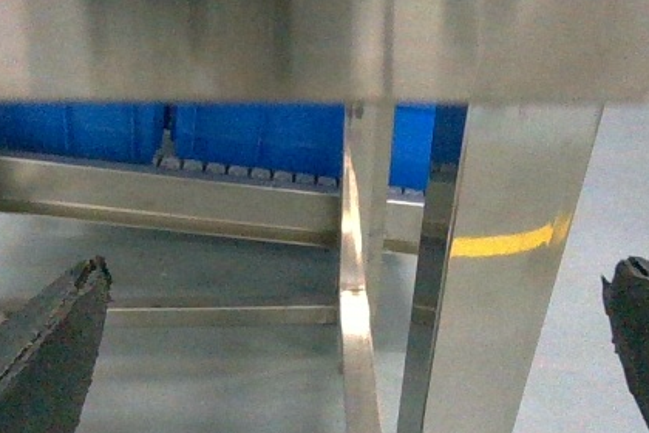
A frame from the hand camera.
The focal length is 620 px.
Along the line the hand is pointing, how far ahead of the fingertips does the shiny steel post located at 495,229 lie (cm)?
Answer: I'd say 7.6 cm.
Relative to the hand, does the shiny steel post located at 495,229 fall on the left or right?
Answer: Confirmed: right.
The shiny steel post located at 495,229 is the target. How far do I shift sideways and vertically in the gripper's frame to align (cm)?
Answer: You'd move 5.1 cm right and 5.1 cm down.
